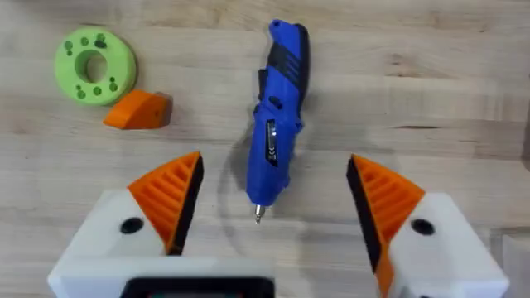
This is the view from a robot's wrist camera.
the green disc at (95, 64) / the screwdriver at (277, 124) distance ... 23.4 centimeters
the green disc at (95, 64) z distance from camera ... 36.4 centimeters
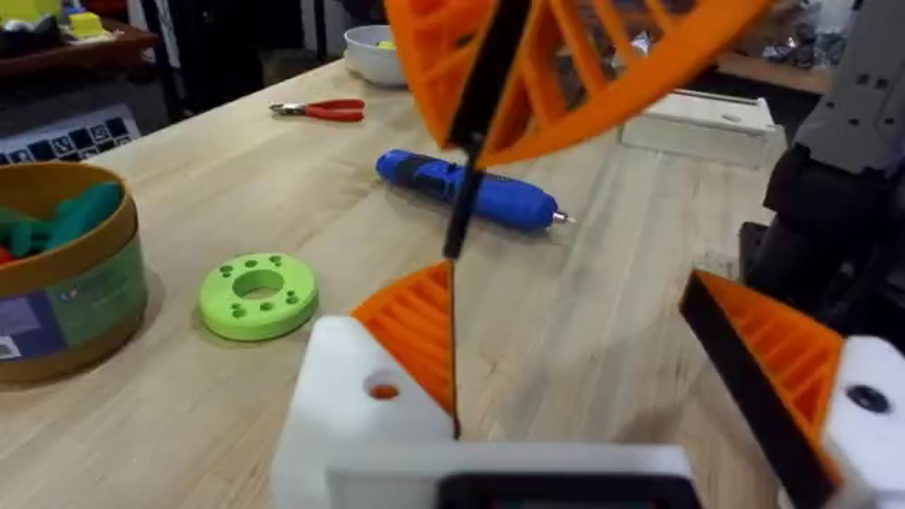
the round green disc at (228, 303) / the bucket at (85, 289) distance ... 8.9 centimeters
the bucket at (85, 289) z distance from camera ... 31.8 centimeters
